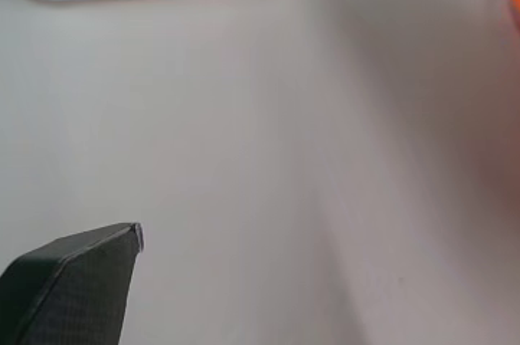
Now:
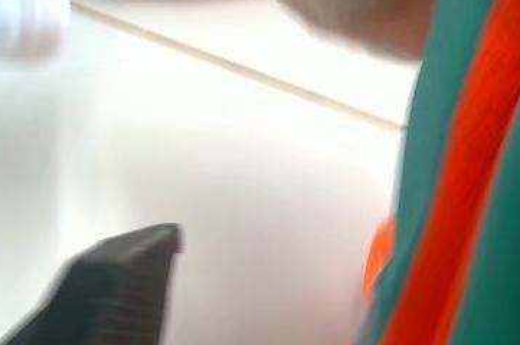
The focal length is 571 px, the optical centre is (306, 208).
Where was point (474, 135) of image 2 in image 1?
out of view
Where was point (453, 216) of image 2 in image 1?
out of view
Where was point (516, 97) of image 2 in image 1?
out of view
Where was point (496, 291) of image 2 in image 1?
out of view
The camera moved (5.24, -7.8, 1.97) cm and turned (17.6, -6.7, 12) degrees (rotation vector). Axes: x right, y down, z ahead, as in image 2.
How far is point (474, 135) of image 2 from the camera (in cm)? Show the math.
Match in image 1: out of view, so can't triangulate
Depth by eye ≈ 6.5 cm
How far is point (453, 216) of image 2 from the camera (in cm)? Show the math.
Match in image 1: out of view, so can't triangulate
Depth by eye ≈ 6.7 cm
